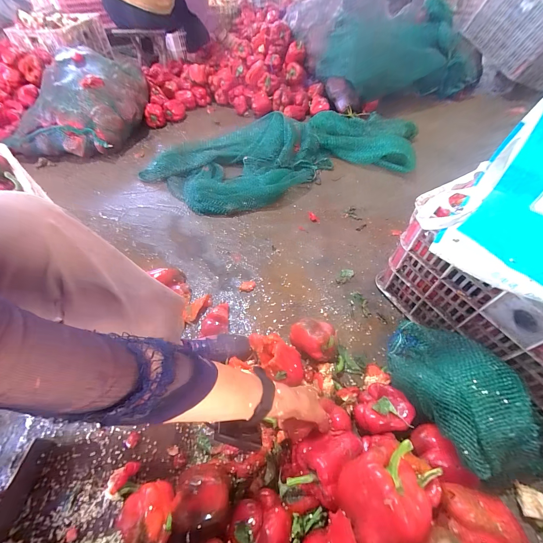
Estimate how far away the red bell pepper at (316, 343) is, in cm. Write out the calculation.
Endpoints: (289, 340), (337, 340)
Physical size ≈ 11.0 cm
Apparent size = 337 - 289 = 48 px
Focal length ≈ 260 px
Depth = focal length × physical size / apparent size = 260 × 11.0 / 48 = 59.6 cm
